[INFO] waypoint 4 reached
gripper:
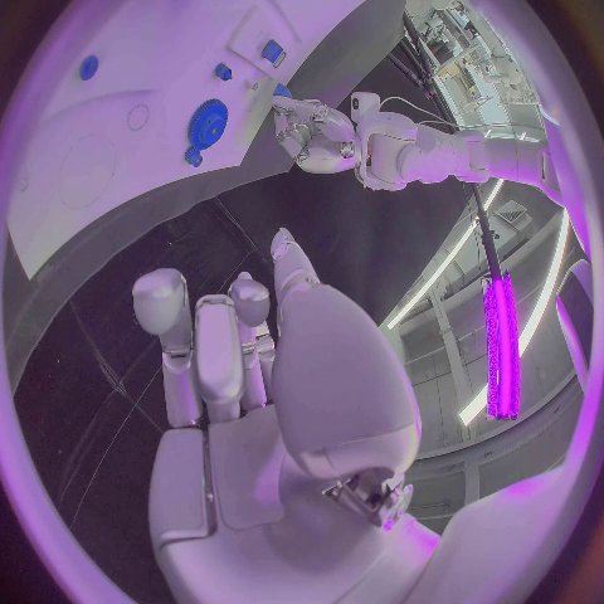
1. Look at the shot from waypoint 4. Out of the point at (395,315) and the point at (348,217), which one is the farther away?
The point at (395,315).
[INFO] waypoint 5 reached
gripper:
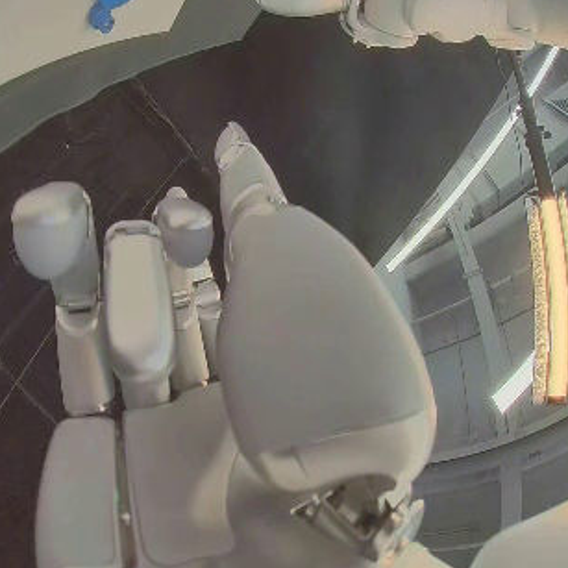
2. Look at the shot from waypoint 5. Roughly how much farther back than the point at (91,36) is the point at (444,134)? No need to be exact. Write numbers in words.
Eight hundred seventy-three millimetres.
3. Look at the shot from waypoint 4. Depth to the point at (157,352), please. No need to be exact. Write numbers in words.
Five hundred thirty-two millimetres.
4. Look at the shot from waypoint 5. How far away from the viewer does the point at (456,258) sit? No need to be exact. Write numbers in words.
Two thousand six hundred twenty millimetres.
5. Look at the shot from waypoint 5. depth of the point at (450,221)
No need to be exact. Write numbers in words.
Two thousand five hundred fifty-six millimetres.
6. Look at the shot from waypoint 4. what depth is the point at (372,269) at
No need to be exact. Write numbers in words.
One thousand one hundred forty-three millimetres.
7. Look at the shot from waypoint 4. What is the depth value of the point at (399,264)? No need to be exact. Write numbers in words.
One thousand one hundred one millimetres.
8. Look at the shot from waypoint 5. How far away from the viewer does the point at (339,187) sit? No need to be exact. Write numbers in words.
One thousand one hundred sixty-nine millimetres.
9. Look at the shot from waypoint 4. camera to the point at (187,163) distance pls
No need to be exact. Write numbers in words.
One hundred ninety-one millimetres.
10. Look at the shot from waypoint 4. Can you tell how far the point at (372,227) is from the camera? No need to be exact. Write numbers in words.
One thousand six millimetres.
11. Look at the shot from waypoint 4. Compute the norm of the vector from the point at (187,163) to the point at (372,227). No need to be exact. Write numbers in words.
One thousand eighty millimetres.
